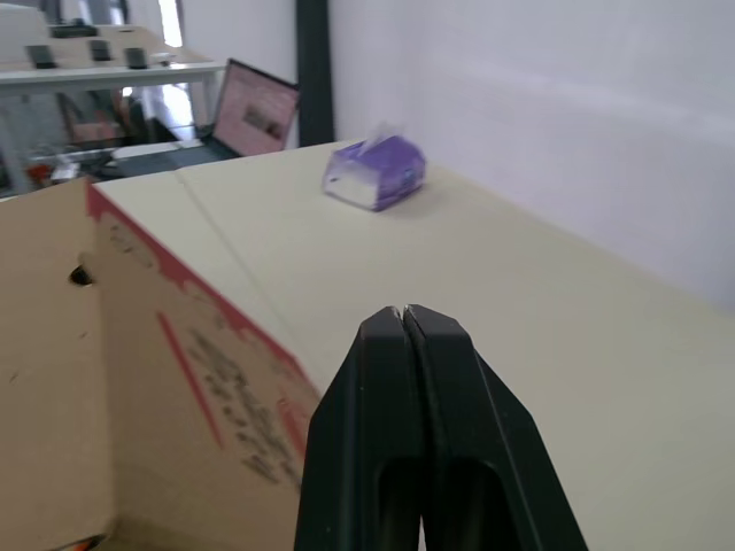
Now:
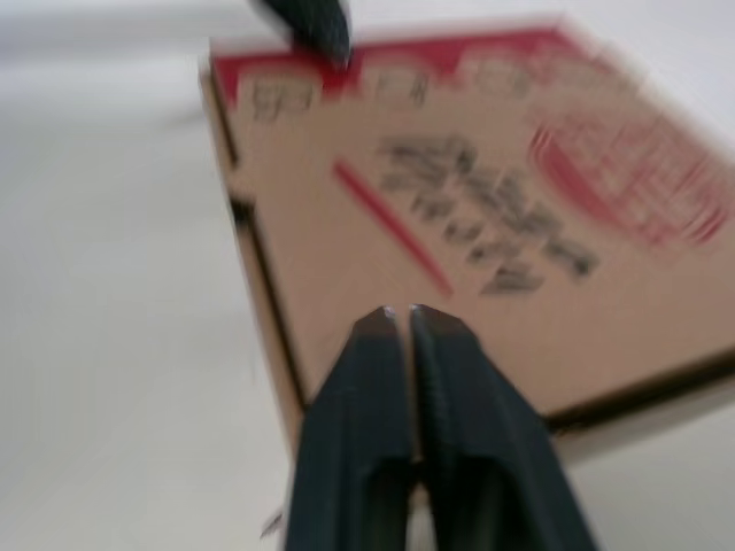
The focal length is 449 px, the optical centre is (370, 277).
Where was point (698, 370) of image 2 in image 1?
out of view
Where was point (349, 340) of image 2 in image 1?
on the gripper
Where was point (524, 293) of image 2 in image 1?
moved
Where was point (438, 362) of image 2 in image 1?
on the gripper
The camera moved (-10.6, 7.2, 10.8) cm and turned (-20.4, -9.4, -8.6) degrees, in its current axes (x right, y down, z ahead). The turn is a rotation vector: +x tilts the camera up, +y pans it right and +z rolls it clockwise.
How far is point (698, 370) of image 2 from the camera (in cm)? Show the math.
Same point in image 1: out of view, so can't triangulate
Depth ~ 11.2 cm
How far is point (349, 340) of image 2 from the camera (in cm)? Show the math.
Same point in image 1: it moves with the camera, so can't triangulate
Depth ~ 8.3 cm
